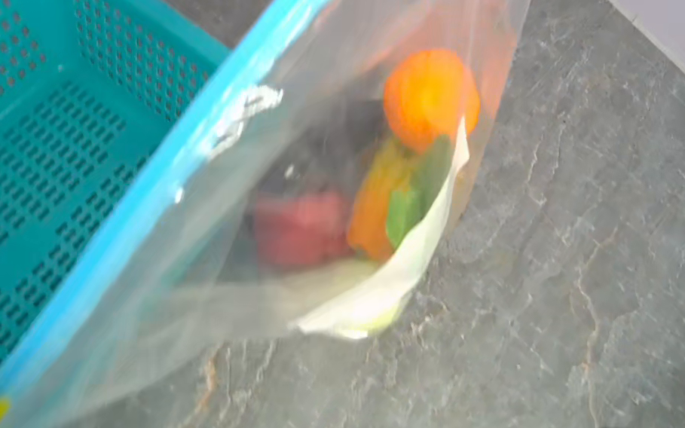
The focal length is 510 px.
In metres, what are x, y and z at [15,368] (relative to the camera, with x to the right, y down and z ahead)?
(-0.080, 0.035, 0.126)

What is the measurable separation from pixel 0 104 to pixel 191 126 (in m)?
0.377

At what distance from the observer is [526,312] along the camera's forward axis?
44.3 centimetres

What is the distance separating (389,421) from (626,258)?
269 mm

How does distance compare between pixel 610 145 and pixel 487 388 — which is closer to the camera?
pixel 487 388

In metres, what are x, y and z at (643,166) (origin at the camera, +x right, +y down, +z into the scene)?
(0.311, -0.048, 0.526)

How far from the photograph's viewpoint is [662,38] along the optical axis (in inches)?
23.68

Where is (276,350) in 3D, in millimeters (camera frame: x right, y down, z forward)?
(-50, 96, 395)

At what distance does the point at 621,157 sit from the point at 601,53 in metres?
0.130

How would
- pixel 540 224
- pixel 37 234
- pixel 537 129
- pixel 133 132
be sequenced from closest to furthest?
pixel 37 234
pixel 133 132
pixel 540 224
pixel 537 129

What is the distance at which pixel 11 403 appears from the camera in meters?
0.127

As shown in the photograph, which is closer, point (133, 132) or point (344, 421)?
point (344, 421)

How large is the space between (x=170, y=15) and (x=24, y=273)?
21.0cm

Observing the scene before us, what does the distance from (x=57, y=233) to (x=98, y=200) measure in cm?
3.7

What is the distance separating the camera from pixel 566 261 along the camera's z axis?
46.8 centimetres

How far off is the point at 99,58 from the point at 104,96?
32 mm

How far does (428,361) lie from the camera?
413 millimetres

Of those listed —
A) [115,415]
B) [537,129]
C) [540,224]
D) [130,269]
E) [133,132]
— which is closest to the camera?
[130,269]

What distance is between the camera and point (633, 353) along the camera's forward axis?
17.60 inches

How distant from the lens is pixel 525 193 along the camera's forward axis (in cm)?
48.7

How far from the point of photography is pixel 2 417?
0.415ft

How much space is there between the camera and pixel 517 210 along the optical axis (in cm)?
47.9

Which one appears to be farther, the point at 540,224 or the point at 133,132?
the point at 540,224
